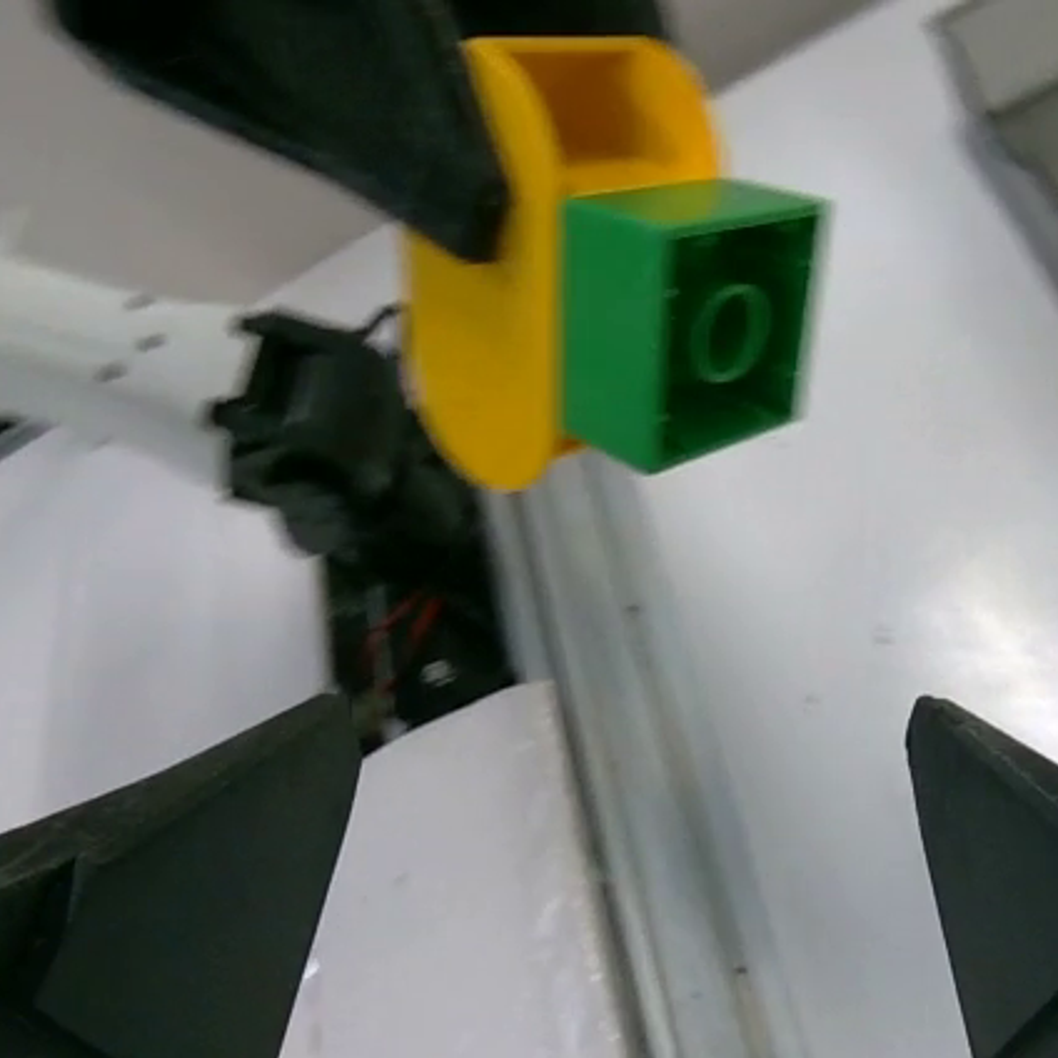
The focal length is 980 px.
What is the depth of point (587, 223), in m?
0.121
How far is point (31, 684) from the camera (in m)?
0.633
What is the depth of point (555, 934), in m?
0.402
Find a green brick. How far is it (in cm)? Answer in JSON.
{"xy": [687, 275], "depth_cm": 12.5}
